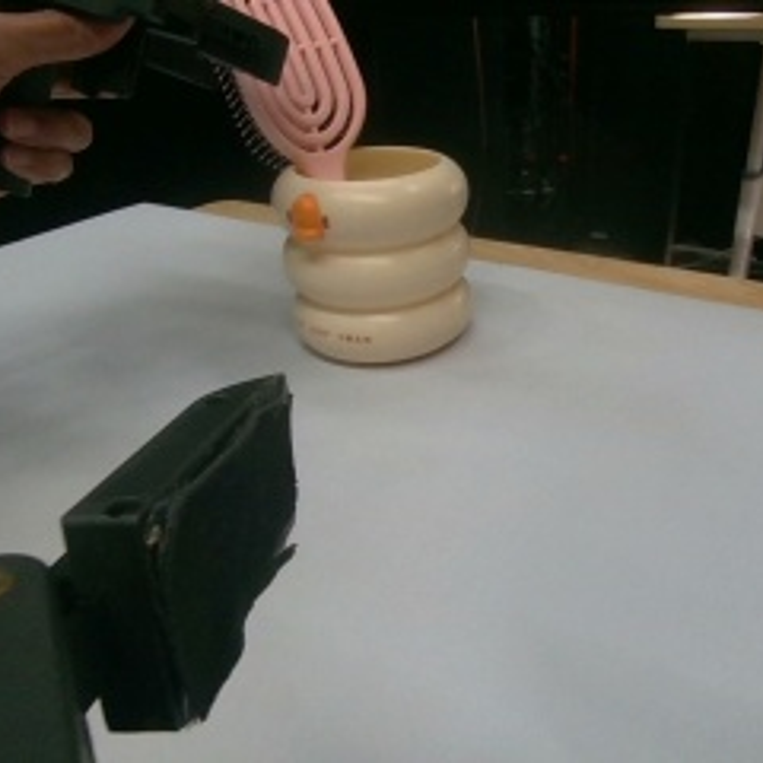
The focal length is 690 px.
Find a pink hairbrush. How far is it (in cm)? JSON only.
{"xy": [309, 109], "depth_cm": 33.7}
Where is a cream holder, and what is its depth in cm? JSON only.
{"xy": [379, 246], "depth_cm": 33.9}
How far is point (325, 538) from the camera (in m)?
0.26
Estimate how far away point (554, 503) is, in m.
0.28
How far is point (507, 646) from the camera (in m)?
0.22
